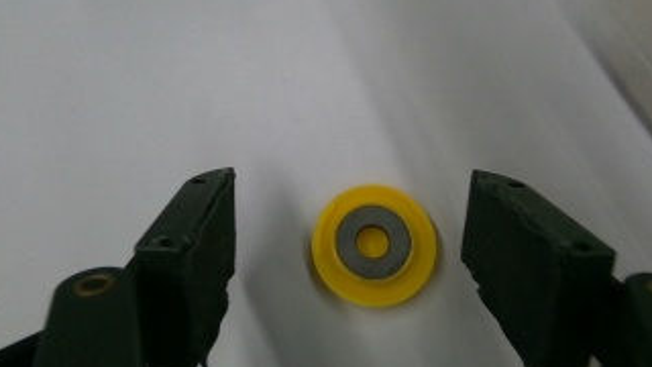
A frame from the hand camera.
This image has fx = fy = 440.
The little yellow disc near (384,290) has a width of 1 inch.
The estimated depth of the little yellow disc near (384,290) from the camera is 4 inches.
